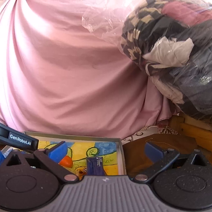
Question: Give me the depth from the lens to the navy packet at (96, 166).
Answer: 0.235 m

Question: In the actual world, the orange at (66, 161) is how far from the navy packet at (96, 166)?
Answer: 0.077 m

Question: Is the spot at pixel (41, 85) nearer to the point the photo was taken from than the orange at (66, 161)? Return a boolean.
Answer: False

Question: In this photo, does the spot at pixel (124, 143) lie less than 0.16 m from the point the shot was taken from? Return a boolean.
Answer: False

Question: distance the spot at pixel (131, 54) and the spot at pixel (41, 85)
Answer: 0.328 m

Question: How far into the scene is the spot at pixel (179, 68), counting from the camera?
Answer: 0.220 m

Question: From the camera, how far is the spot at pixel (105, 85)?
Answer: 0.409 m

